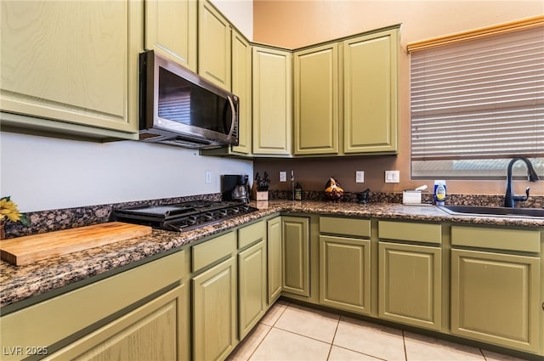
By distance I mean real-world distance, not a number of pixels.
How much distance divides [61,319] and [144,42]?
124cm

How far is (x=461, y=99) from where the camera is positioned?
2164 millimetres

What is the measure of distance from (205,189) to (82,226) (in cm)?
101

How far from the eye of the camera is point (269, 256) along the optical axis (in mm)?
1902

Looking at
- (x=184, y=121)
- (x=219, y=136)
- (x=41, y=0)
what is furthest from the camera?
(x=219, y=136)

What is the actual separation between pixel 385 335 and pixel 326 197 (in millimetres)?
1211

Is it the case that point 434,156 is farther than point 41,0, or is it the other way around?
point 434,156

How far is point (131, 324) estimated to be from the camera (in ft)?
2.80

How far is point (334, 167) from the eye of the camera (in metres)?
2.56

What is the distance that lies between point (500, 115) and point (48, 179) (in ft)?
10.4

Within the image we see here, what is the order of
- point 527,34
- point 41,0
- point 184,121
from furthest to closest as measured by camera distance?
point 527,34 → point 184,121 → point 41,0

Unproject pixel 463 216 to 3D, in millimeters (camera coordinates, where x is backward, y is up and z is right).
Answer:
(-1604, -240, 1287)

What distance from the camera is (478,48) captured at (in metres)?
2.09

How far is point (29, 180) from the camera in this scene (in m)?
1.04

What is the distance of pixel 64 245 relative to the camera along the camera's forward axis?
84 centimetres

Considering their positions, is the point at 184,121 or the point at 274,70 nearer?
the point at 184,121

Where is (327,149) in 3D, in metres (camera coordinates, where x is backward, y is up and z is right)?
(-2.28, 0.30, 0.53)

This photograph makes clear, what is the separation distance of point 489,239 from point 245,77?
85.7 inches

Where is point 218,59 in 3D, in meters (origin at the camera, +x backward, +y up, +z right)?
(-1.82, 0.92, -0.40)

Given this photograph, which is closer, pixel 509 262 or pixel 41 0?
pixel 41 0

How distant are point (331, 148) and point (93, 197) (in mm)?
1854

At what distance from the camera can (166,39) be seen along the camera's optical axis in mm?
1353

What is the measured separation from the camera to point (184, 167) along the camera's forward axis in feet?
6.25
